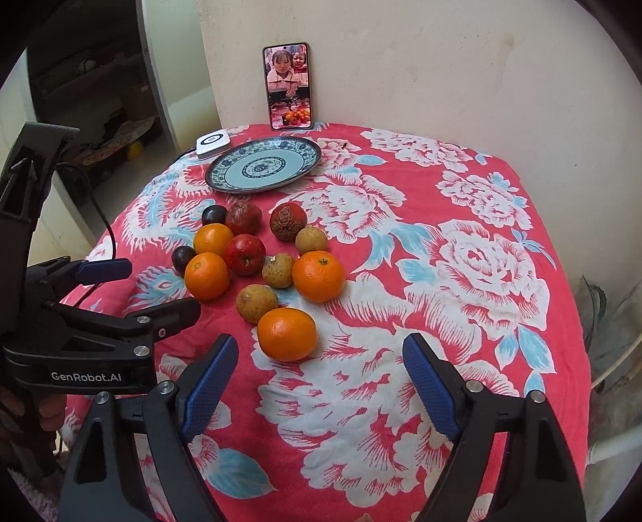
**Question:** At what distance from the camera does the plate near (263, 169) appear? Give it in centimetres.
**Answer:** It's roughly 28.6 cm from the lens.

**Question:** What's nearer the camera in this picture, the surface at (444, 315) or the surface at (442, 439)?
**Answer:** That's the surface at (442, 439).

**Question:** Give me the depth of the surface at (211, 310). Give it in centimetres.
**Answer:** I'd say 16.6 cm.

